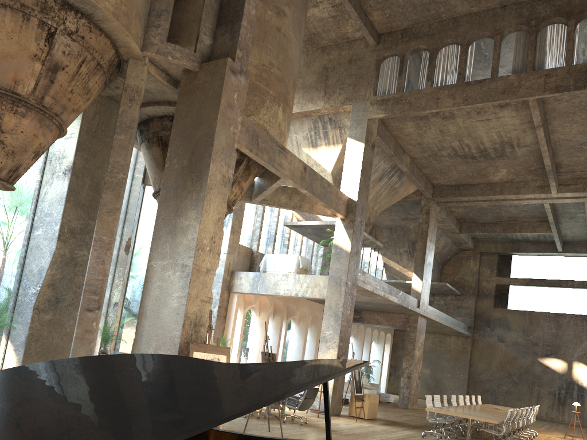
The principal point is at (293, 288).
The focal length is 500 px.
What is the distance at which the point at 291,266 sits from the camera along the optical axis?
55.1ft

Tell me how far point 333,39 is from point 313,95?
5.99 ft

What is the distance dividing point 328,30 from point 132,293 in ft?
140

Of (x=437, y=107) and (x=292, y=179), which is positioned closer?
(x=292, y=179)

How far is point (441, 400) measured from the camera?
28476mm

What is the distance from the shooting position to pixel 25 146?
823 centimetres

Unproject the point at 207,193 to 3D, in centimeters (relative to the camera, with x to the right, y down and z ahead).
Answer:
(-144, -158, 847)

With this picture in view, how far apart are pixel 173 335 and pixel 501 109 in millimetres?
11799

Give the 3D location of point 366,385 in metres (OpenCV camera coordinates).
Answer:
(6.84, 9.17, 47.49)

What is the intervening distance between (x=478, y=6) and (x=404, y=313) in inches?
448

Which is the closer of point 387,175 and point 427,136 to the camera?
point 427,136

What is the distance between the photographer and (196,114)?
8880mm

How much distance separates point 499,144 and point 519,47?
12.5ft

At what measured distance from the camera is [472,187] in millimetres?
20483

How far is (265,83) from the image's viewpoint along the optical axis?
37.2ft

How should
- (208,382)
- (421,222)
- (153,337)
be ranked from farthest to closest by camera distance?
(421,222) > (153,337) > (208,382)

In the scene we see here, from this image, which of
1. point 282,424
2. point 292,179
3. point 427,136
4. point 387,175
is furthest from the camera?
point 387,175

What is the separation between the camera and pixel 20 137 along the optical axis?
26.6 ft

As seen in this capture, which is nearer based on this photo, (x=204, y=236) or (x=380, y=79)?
(x=204, y=236)

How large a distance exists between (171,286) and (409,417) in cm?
1128

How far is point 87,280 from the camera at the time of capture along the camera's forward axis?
8445 millimetres

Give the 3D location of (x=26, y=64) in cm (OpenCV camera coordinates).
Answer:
(-408, -342, 769)

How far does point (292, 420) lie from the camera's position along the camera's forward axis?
39.3 feet
